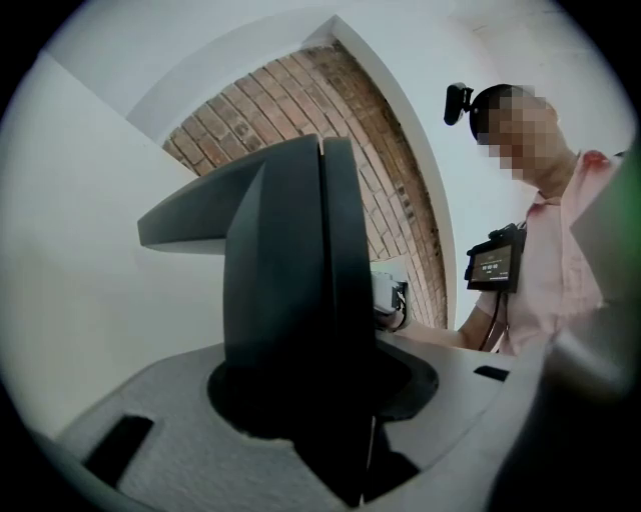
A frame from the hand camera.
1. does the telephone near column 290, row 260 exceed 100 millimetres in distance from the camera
no
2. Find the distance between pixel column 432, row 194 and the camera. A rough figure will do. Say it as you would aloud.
five hundred seventy-nine millimetres
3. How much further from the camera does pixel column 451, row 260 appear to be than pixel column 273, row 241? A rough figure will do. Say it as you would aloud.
six hundred thirty-nine millimetres
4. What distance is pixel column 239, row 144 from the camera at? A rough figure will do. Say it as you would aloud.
four hundred three millimetres
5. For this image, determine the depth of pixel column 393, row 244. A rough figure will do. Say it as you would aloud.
six hundred ninety-nine millimetres
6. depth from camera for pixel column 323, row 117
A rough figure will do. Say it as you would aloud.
four hundred thirty-four millimetres
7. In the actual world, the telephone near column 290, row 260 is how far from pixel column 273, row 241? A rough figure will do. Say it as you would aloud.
sixteen millimetres
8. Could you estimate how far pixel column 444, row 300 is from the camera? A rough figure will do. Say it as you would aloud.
one thousand seventy-four millimetres
